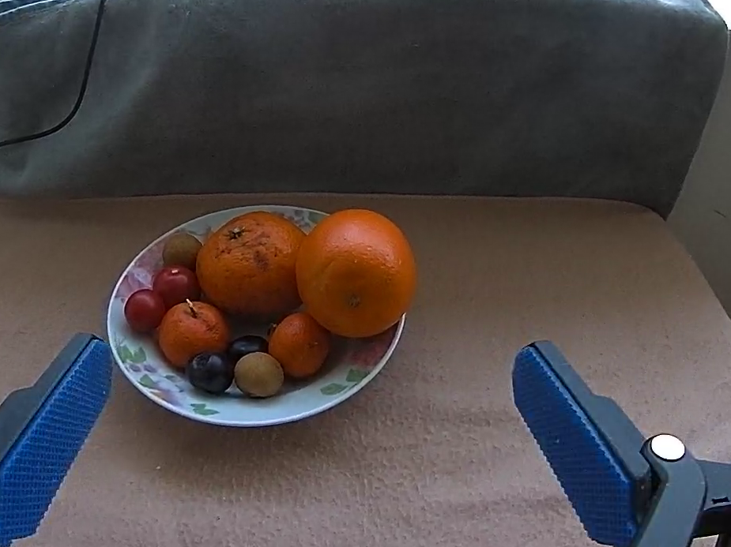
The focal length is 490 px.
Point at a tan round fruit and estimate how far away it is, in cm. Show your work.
Position in the image: (259, 376)
Endpoints: (234, 375), (284, 375)
Apparent span = 284 - 234 = 50 px
True span ~ 2.6 cm
Distance = focal length * true span / apparent span = 490 * 2.6 / 50 = 25.5 cm
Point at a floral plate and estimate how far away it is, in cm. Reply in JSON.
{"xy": [352, 365], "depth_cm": 24.7}
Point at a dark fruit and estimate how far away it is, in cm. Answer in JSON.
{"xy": [211, 372], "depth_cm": 23.5}
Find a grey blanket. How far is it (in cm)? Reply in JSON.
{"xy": [286, 76], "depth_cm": 33.0}
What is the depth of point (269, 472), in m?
0.22
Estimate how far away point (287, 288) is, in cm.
27.4
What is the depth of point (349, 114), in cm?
34.7
